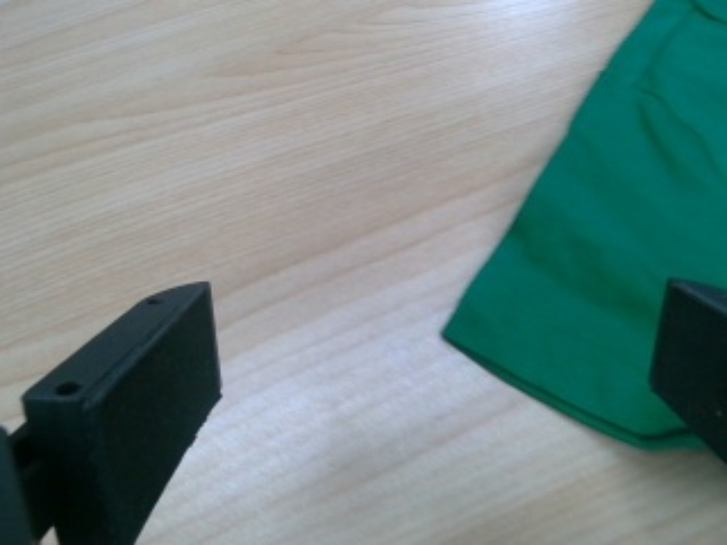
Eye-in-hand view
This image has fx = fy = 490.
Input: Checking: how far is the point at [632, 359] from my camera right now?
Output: 0.147 m
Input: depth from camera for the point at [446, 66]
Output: 0.207 m
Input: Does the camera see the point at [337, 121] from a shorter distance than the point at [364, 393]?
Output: no
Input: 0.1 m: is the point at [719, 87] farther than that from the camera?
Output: yes
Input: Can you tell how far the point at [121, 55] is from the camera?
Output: 0.234 m
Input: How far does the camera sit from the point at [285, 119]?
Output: 0.206 m
